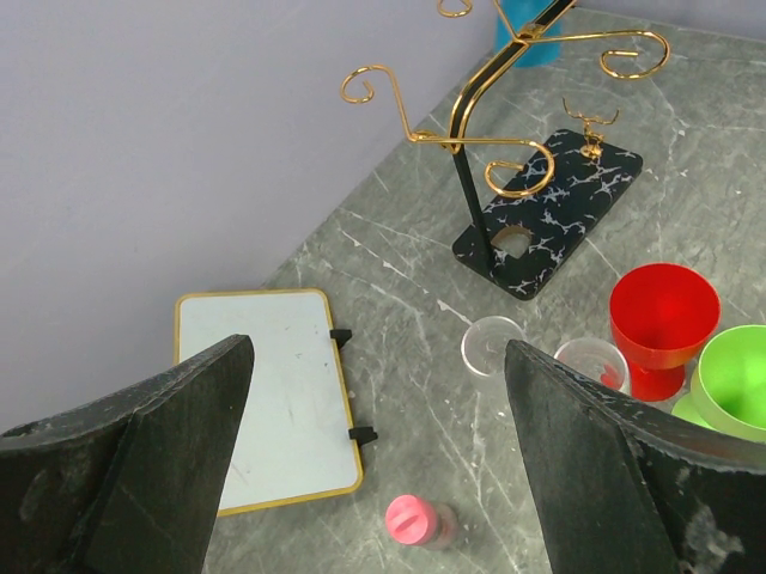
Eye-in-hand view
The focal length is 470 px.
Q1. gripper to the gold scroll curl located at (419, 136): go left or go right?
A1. Right, as far as I can tell.

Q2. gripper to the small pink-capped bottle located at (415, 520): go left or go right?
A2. Right, as far as I can tell.

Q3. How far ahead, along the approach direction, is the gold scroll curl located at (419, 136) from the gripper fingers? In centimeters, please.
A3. Roughly 29.4cm ahead of the tips.

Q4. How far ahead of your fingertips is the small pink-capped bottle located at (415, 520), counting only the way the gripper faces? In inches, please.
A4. Close to 1.2in.

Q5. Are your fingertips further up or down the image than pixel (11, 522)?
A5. The fingertips are further up in the image.

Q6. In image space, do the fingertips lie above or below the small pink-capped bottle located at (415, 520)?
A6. The fingertips appear above the small pink-capped bottle located at (415, 520) in the 2D image.

